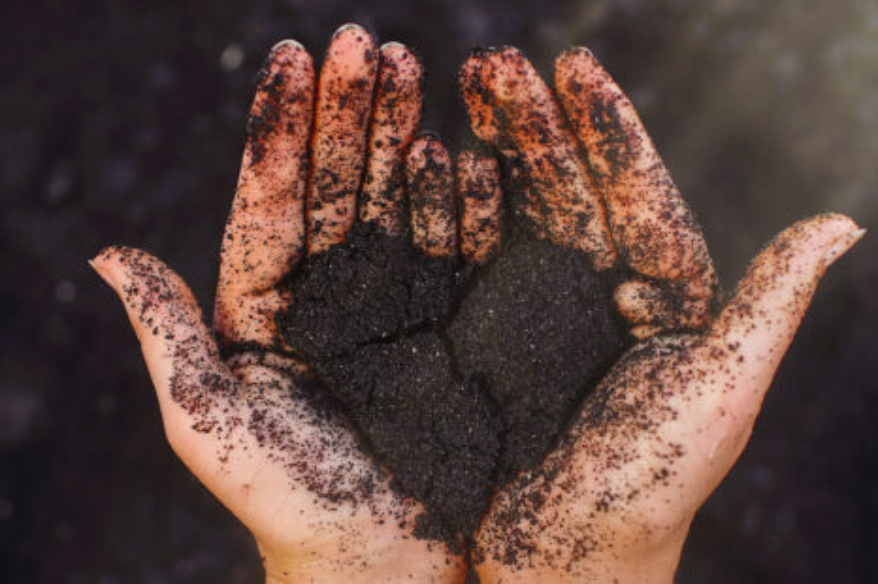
the clump of wet soil at (x=453, y=360)–the spot at pixel (x=471, y=172) distance:
0.05 meters.
the spot at pixel (x=654, y=460) / the spot at pixel (x=792, y=372) distance:
0.13 meters.
nearest to cam (the spot at pixel (x=792, y=372)|the clump of wet soil):
The clump of wet soil.
the spot at pixel (x=471, y=172) depth estimate:
0.24 meters.
the spot at pixel (x=654, y=460) depth:
0.22 meters.
